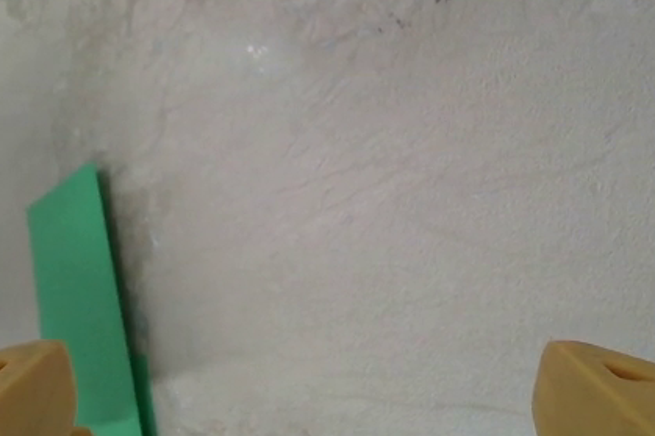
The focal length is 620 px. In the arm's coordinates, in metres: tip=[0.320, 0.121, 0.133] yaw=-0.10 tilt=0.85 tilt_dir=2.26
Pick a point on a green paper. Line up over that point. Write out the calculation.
Green paper: pixel (69, 233)
Where the gripper would land: (557, 288)
Error right in the image ≈ -0.266 m
Error up in the image ≈ 0.008 m
Image right, in the arm's axes = (cos(yaw), sin(yaw)) = (cos(-0.10), sin(-0.10)) = (0.995, -0.100)
Image up, in the arm's axes = (-sin(yaw), cos(yaw)) = (0.100, 0.995)
Move = error right * image right + error up * image up = -0.266 * (0.995, -0.100) + 0.008 * (0.100, 0.995) = (-0.264, 0.035) m
Target = tip + move = (0.320, 0.121) + (-0.264, 0.035) = (0.056, 0.156) m
Distance to move = sqrt((-0.264)^2 + 0.035^2) = 0.266 m
Lined up before moving (within 0.02 m)? 0.266 >= 0.02, so no
